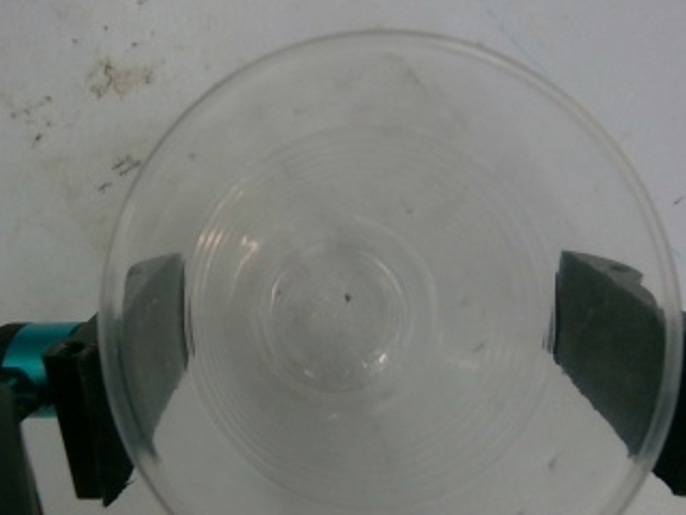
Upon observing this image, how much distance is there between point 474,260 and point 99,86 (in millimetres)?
132

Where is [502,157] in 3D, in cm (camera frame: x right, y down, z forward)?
(5.0, -3.2, 15.0)

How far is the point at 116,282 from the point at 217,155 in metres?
0.05

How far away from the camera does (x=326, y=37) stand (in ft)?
0.51

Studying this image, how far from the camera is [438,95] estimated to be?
0.496 ft

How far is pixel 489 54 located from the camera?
0.16m

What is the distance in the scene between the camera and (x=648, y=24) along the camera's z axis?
172mm

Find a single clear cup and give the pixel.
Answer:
(380, 138)

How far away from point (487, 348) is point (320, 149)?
0.252ft

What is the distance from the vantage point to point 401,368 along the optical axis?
135mm

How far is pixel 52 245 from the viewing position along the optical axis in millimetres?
138

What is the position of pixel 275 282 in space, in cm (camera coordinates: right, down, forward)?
(-2.0, 0.7, 13.4)

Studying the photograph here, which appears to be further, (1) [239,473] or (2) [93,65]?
(2) [93,65]

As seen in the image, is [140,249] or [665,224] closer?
[140,249]

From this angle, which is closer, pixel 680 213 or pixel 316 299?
pixel 316 299

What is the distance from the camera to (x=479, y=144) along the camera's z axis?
5.91 inches

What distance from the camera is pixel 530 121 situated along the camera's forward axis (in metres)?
0.16

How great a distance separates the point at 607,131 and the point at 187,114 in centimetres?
14.1
